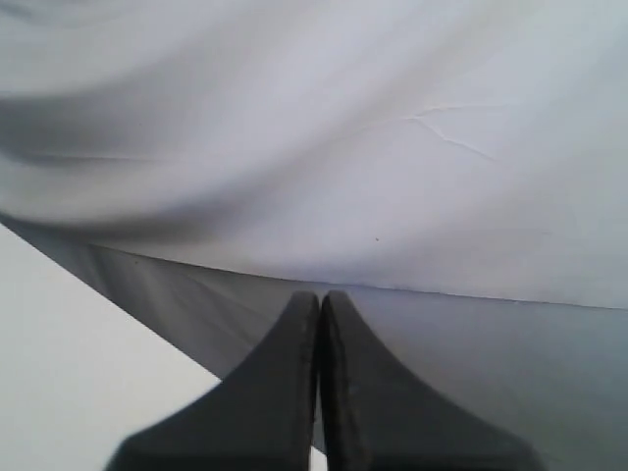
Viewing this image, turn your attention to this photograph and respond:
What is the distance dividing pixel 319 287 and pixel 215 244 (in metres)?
0.193

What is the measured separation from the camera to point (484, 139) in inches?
20.91

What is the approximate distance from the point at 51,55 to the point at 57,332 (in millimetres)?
399

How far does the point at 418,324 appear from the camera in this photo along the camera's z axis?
65.6 cm

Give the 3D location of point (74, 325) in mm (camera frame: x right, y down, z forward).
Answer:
(-246, 113, 503)

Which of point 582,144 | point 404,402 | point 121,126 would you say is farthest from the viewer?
point 121,126

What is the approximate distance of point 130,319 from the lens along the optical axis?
0.518 meters

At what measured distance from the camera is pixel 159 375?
0.465m

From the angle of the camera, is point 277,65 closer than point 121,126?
Yes

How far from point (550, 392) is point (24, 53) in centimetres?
83.1

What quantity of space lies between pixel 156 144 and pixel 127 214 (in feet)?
0.495

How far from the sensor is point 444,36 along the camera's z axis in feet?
1.674

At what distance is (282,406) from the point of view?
0.219ft

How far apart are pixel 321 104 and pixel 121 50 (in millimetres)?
272

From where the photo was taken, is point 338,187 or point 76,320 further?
point 338,187

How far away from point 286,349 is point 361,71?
502 mm

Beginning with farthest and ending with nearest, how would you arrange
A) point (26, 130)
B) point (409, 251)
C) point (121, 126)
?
1. point (26, 130)
2. point (121, 126)
3. point (409, 251)

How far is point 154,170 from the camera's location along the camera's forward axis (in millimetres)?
726

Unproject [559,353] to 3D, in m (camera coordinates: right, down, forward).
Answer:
(0.289, 0.162, 0.572)

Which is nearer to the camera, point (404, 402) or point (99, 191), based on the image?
point (404, 402)

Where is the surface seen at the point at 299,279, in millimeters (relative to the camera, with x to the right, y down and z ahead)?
(-20, 96, 729)

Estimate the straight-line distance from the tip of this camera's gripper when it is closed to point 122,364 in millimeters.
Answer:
413

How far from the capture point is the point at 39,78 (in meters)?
0.701

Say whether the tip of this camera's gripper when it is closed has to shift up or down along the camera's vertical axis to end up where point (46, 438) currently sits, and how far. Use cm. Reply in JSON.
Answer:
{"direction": "down", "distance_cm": 15.2}

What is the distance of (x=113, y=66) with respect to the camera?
644 mm

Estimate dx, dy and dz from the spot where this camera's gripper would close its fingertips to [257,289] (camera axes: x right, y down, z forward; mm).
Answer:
(-93, 89, 679)

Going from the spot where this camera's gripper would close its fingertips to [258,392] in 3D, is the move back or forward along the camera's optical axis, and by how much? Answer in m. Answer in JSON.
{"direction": "back", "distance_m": 0.048}
